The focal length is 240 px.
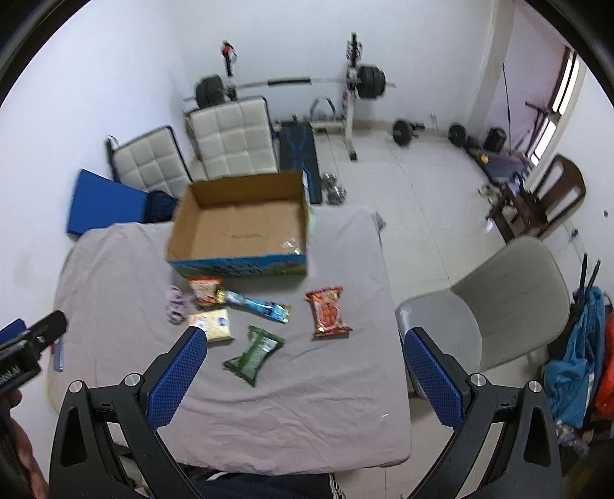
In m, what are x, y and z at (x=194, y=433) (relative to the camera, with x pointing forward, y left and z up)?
(0.365, 0.239, -0.369)

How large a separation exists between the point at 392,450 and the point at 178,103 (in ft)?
7.472

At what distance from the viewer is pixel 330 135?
194.5 cm

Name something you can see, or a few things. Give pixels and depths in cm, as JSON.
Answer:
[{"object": "barbell rack", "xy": [352, 85], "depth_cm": 140.9}, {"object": "green packet", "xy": [255, 353], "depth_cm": 45.2}, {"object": "purple cloth wad", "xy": [175, 305], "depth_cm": 50.3}, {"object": "grey chair", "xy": [498, 299], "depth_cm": 61.2}, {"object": "red packet", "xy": [328, 312], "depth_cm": 49.3}, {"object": "orange-red packet", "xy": [205, 292], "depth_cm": 50.5}]

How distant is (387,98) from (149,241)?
218.6 cm

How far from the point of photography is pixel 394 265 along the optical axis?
4.291 ft

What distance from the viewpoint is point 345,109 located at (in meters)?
1.645

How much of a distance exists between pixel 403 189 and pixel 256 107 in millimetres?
1213

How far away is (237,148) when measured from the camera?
103.5 centimetres

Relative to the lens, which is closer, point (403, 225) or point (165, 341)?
point (165, 341)

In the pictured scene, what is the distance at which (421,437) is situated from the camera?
84.3cm

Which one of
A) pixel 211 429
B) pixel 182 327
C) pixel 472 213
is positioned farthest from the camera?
pixel 472 213

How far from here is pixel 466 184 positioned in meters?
1.729

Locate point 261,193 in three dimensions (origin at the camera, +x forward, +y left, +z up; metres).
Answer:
(0.619, 0.121, 0.184)

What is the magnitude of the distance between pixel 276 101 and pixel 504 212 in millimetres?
2209

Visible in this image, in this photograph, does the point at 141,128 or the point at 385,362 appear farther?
the point at 141,128

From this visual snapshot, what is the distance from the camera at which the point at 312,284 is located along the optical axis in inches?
20.90

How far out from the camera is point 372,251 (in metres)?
0.572
